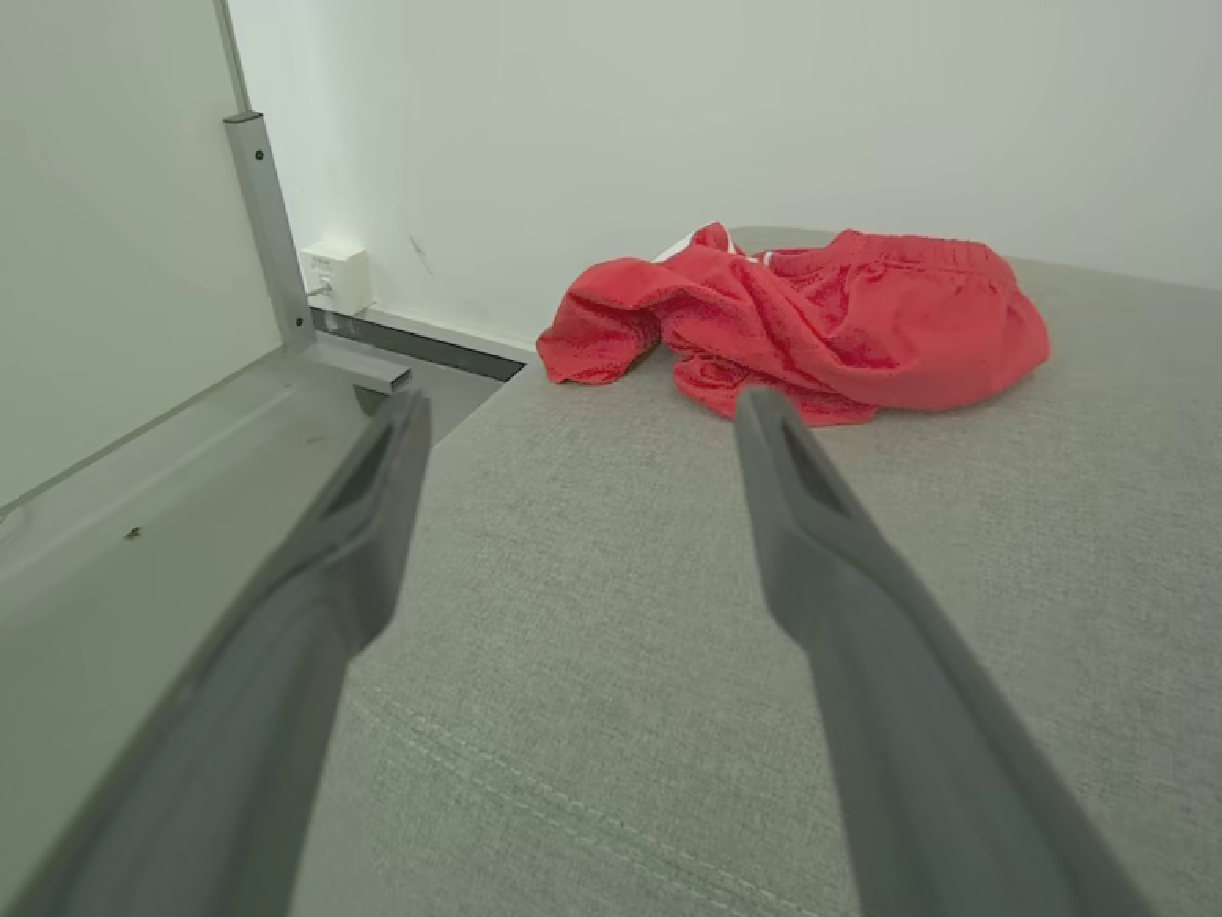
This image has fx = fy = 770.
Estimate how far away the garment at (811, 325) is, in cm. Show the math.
Real span ~ 24.3 cm
Endpoints: (557, 314), (1047, 337)
Span in the image = sqrt((1047 - 557)**2 + (337 - 314)**2) = 491 px
Distance = focal length * real span / span in the image = 770 * 24.3 / 491 = 38.1 cm
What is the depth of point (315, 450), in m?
0.983
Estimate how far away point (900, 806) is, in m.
0.061
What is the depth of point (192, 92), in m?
0.826
